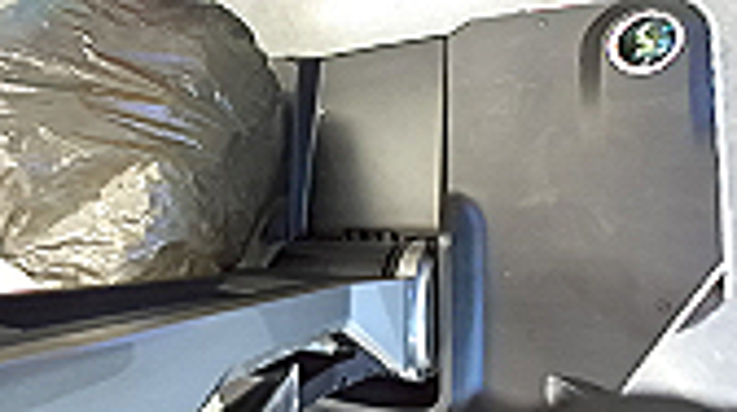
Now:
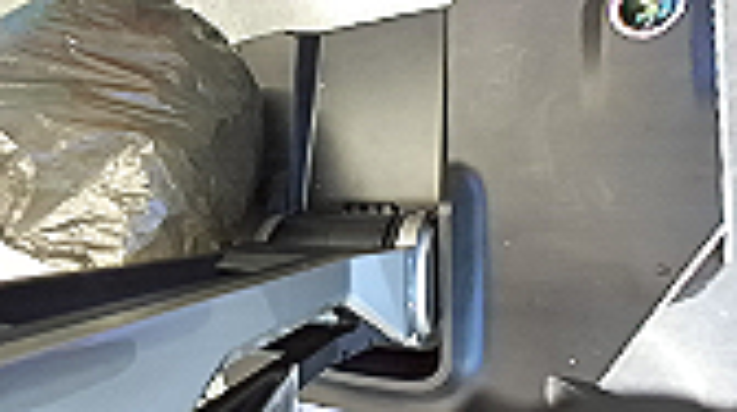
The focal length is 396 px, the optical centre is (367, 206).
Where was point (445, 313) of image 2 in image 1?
[445, 345]
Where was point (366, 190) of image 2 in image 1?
[366, 217]
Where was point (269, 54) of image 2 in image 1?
hidden
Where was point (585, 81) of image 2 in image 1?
[584, 115]
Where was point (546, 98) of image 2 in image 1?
[545, 131]
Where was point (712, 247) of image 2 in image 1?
[712, 284]
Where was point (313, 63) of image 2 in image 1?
[313, 89]
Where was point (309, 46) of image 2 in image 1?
[309, 72]
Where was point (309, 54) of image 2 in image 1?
[309, 80]
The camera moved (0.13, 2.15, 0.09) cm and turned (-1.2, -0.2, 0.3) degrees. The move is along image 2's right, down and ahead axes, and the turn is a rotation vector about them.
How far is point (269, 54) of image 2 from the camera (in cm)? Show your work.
Match in image 1: hidden, so can't triangulate
Depth by eye: about 51.1 cm
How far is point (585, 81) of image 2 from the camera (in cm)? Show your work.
Match in image 1: (584, 115)
Lens distortion: small
Corrected for the turn = (584, 115) rotated by (1.2, 0.2, -0.3) degrees = (586, 105)
Shift in y = 105 - 81 = 24 px
Pixels from centre = 105 - 206 = -101 px
Depth = (focal length * move down - pixels from centre * move ahead) / shift = (396 * 2.15 - (-101) * 0.09) / 24 = (851.4 - (-9.09)) / 24 = 860.49 / 24 = 35.9 cm
